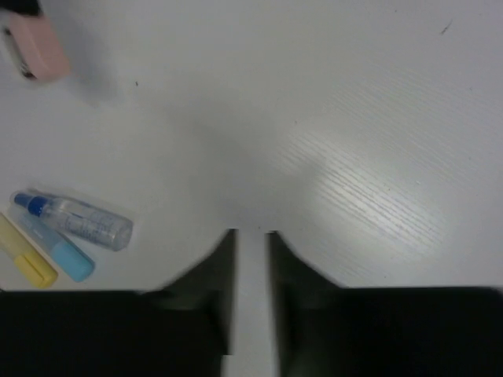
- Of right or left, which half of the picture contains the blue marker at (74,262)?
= left
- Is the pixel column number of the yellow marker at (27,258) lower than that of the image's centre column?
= yes
